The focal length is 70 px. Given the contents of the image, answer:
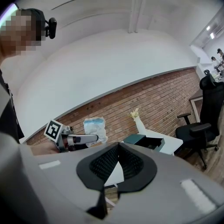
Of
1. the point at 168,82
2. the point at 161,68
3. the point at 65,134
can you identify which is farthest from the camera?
the point at 168,82

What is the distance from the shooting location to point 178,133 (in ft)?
2.220

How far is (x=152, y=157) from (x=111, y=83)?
0.874m

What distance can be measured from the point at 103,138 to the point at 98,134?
1.01 inches

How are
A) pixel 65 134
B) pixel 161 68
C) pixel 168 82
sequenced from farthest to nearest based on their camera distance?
pixel 168 82 → pixel 161 68 → pixel 65 134

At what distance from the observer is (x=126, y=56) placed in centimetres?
85.8

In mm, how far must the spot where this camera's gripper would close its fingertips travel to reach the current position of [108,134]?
832

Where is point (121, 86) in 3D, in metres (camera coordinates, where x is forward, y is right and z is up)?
(0.829, 0.120, 0.339)

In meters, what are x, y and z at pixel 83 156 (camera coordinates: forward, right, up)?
(0.064, -0.033, -0.049)

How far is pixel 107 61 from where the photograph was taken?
86.5cm

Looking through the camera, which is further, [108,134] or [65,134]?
[108,134]

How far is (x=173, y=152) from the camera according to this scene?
255 millimetres

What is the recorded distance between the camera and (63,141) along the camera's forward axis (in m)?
0.195

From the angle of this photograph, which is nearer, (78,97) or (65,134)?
(65,134)

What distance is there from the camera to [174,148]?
0.269 metres

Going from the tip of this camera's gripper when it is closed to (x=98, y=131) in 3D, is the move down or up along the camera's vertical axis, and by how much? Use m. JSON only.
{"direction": "down", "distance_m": 0.025}

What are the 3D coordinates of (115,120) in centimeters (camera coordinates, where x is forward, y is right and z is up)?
(90.8, 5.7, -11.9)

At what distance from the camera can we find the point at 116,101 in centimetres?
93.4

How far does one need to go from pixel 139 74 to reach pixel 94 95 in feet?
2.296

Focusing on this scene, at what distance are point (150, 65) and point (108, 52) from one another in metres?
0.734

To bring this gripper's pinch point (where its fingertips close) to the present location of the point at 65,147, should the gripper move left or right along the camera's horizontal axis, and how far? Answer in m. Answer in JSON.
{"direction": "left", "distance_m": 0.169}

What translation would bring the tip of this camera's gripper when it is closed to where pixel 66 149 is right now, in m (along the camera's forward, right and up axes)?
(0.094, -0.172, -0.082)

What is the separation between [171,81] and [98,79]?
133.3 centimetres

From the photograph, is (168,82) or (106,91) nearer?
(106,91)

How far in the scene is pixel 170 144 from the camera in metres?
0.318

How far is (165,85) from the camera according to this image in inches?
35.63

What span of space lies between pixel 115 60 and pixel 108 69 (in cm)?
20.9
